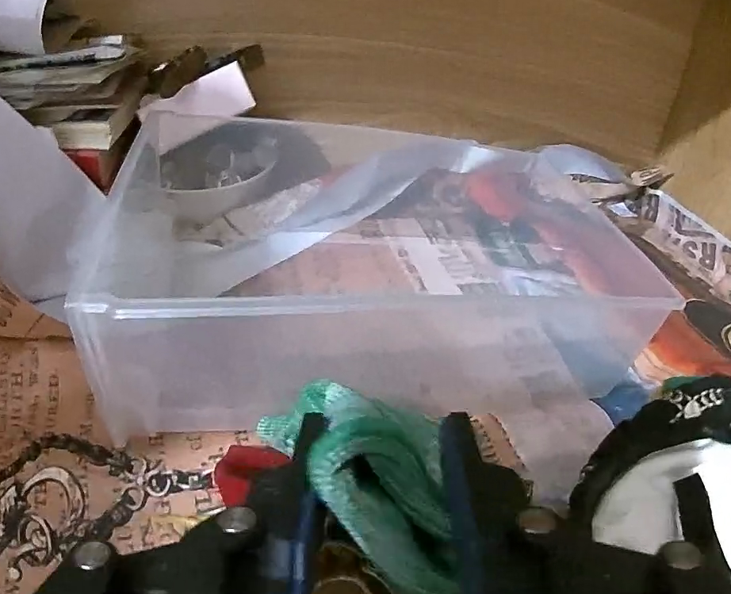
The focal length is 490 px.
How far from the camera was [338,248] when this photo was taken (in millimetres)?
312

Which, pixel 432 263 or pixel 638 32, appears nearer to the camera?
pixel 432 263

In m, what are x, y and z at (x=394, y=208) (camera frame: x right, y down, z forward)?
(0.021, -0.066, 0.357)

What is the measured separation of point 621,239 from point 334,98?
0.250 meters

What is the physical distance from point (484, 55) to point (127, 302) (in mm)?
361

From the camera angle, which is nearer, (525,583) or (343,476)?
(525,583)

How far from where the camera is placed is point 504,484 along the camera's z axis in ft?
0.292

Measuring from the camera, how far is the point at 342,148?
0.971ft

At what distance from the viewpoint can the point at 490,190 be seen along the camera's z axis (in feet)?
1.123

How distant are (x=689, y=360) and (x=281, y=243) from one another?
28.5 centimetres

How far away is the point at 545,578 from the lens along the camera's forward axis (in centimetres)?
6.4

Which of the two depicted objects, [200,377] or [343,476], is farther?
[200,377]

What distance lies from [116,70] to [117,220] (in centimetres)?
13.0

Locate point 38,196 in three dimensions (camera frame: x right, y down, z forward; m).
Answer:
(-0.178, -0.055, 0.217)

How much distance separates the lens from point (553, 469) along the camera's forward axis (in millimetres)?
199

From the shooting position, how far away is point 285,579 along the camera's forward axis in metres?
0.071

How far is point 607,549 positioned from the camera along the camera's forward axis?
2.69 inches

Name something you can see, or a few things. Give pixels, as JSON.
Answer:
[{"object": "clear bin", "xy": [357, 349]}]
